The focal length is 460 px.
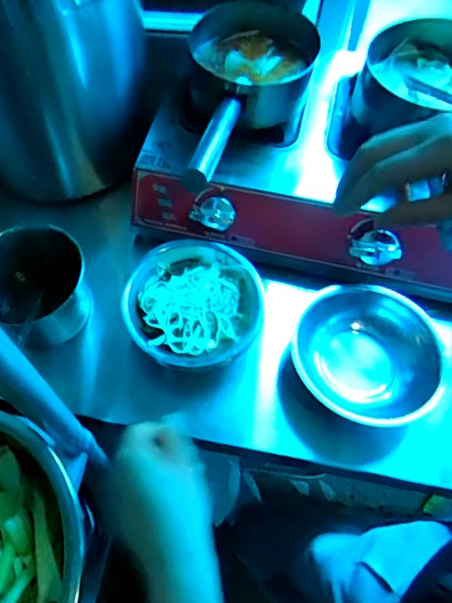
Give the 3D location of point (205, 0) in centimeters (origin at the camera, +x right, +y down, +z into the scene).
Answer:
(-4.6, -61.3, 90.6)

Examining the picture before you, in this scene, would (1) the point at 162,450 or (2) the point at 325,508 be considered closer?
(1) the point at 162,450

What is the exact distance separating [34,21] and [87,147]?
8.54 inches

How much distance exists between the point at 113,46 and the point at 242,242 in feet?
1.12

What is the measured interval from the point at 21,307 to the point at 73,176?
0.24 meters

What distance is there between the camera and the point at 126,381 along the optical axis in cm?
65.3

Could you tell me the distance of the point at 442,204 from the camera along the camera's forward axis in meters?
0.31

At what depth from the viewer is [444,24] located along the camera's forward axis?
0.69 metres

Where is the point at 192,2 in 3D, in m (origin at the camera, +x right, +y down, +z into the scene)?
(-0.074, -0.619, 0.919)

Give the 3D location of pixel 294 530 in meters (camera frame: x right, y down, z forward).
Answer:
(0.154, 0.551, 1.198)

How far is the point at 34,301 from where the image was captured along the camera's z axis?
0.65 meters

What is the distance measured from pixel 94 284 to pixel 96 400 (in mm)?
192

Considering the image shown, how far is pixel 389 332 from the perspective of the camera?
660 millimetres

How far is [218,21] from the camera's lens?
68.7 cm

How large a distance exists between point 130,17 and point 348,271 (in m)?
0.48

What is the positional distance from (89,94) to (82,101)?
0.049 feet

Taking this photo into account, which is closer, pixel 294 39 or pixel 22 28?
pixel 22 28

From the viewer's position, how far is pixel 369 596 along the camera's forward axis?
463mm

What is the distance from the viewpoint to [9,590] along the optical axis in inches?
15.55

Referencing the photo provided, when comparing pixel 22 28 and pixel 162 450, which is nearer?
pixel 162 450

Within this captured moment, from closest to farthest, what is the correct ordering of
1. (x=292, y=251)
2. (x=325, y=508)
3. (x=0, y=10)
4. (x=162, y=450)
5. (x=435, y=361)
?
(x=162, y=450), (x=0, y=10), (x=435, y=361), (x=292, y=251), (x=325, y=508)

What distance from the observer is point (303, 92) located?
0.67 meters

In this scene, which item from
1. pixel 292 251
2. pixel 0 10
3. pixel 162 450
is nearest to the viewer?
pixel 162 450
